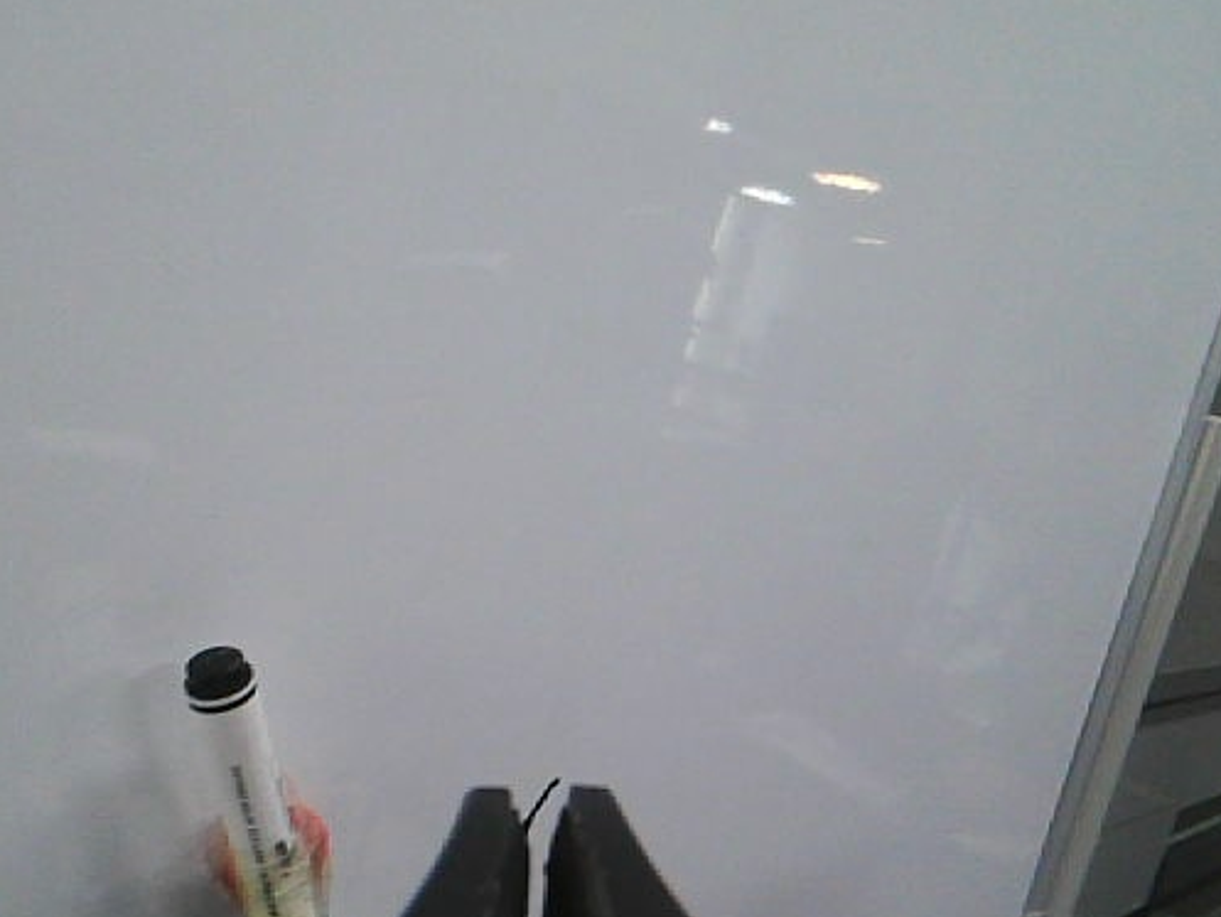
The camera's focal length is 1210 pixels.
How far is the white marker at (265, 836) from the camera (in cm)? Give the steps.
Real size: about 1.4 cm
Edges: (231, 845), (293, 829)
Size in the image = sqrt((293 - 231)^2 + (845 - 829)^2) = 64 px
Depth = focal length * real size / size in the image = 1210 * 1.4 / 64 = 26.5 cm
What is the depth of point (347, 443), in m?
0.30
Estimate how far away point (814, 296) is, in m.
0.40
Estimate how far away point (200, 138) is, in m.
0.25
